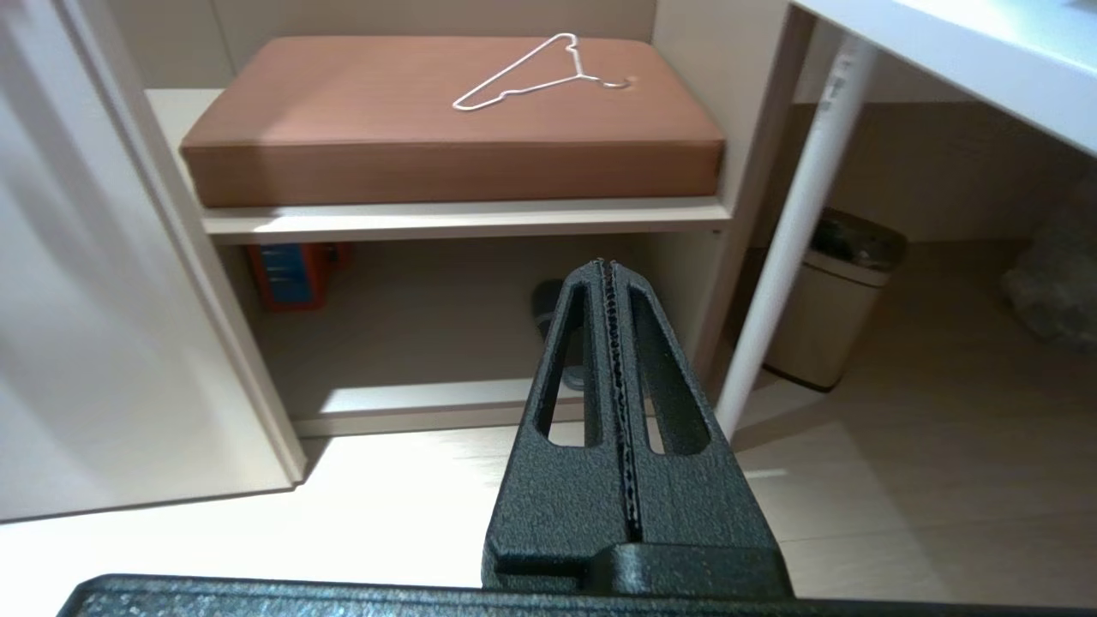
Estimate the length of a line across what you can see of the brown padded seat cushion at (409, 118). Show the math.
Actual size ≈ 67.4 cm
Endpoints: (196, 124), (707, 111)
Size in the image = sqrt((707 - 196)^2 + (124 - 111)^2) = 511 px
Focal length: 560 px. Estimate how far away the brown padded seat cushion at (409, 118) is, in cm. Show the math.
Depth = focal length * actual size / size in the image = 560 * 67.4 / 511 = 73.9 cm
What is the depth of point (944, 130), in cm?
127.4
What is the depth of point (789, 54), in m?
0.607
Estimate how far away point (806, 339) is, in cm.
102.1
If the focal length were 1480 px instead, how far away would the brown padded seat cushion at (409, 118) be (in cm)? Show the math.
Depth = focal length * actual size / size in the image = 1480 * 67.4 / 511 = 195.2 cm
